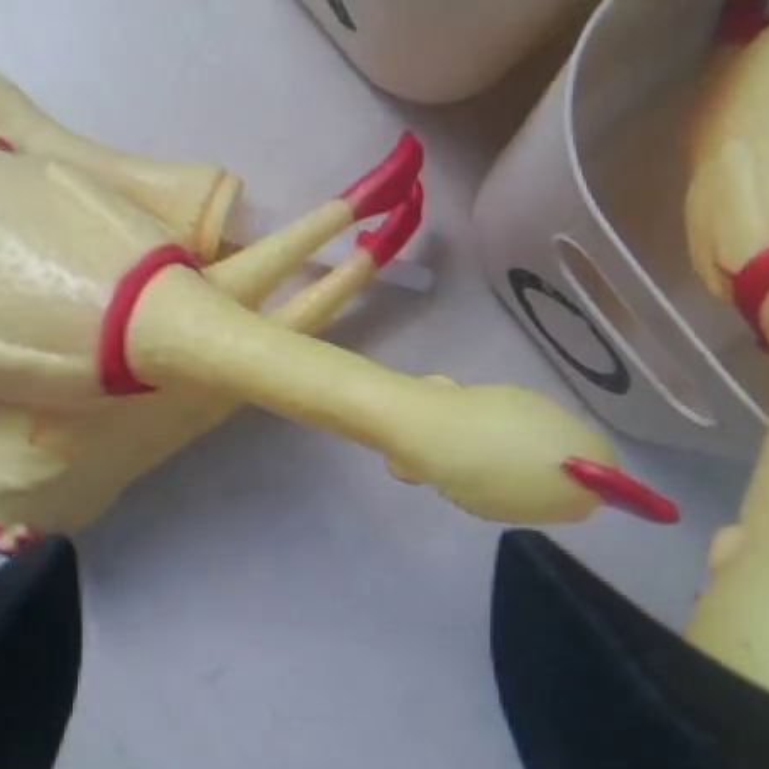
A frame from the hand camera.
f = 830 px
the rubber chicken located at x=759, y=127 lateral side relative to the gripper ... Right.
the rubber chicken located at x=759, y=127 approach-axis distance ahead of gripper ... 17.3 cm.
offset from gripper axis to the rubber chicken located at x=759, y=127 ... 15.2 cm to the right and 5.2 cm up.
